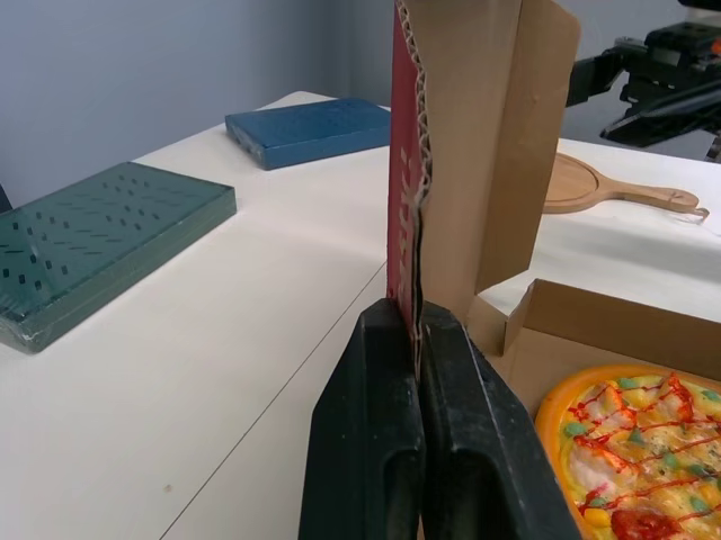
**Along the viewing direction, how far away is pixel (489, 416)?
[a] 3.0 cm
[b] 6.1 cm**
b

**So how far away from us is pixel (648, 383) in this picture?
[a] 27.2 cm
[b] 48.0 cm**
a

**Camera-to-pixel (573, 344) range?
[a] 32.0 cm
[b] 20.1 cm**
a

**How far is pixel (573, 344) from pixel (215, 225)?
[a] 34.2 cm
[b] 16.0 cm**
a

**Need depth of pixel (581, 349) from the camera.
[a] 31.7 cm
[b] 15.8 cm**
a

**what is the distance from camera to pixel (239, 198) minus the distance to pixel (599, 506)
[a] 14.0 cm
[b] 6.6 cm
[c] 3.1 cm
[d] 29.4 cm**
d

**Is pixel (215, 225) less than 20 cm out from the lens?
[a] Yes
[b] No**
b

